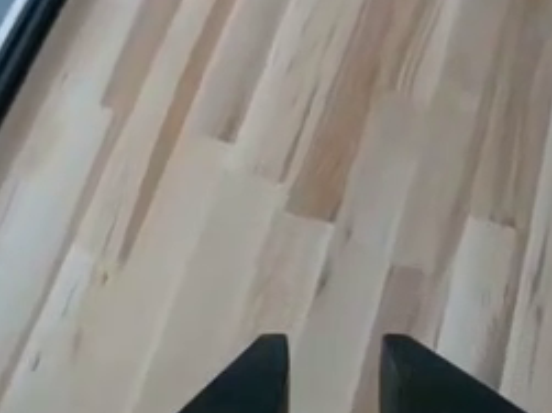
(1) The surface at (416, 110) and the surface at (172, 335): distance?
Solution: It comes to 24.8 cm.
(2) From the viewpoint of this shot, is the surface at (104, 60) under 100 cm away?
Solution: Yes.
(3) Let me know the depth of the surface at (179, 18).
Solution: Looks like 60.0 cm.
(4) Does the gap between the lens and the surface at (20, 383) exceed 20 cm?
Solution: Yes.
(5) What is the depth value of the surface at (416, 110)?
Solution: 54.8 cm, roughly.
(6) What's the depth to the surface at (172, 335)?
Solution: Somewhere near 48.0 cm.
